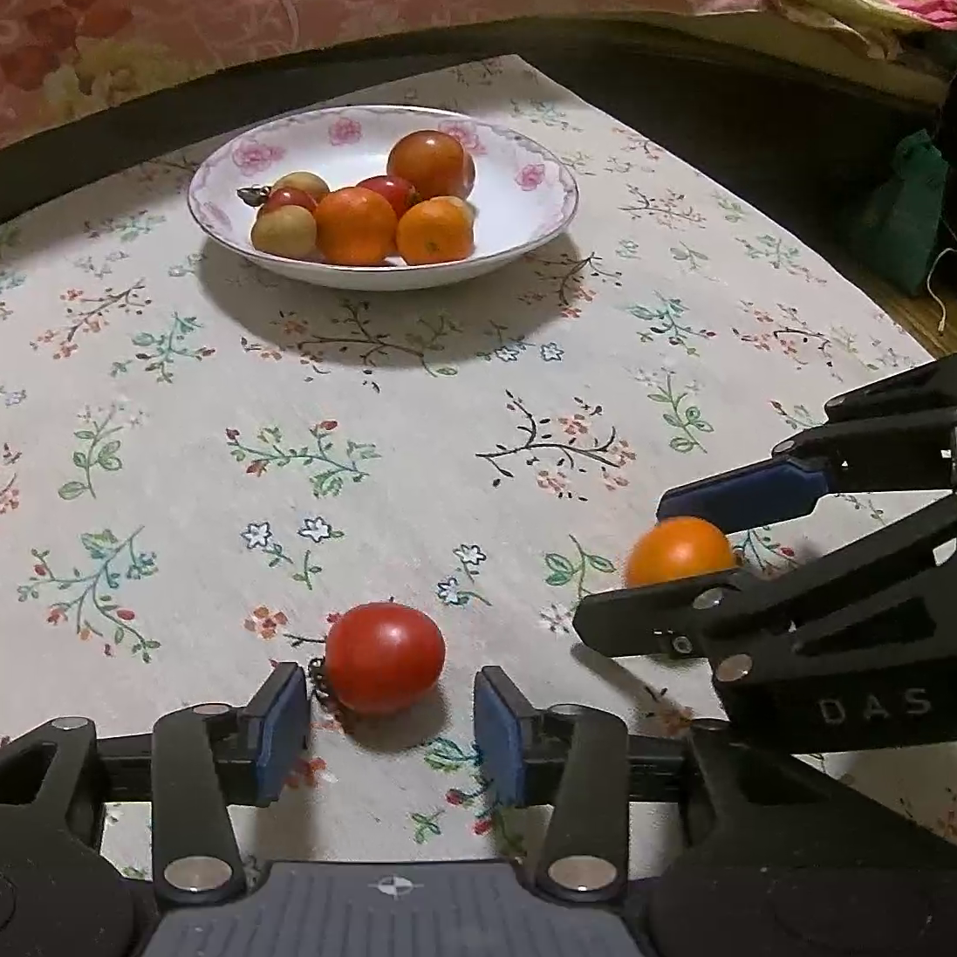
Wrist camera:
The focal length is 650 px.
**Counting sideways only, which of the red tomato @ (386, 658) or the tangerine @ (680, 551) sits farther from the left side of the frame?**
the tangerine

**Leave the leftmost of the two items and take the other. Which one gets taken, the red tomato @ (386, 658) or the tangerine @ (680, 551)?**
the tangerine

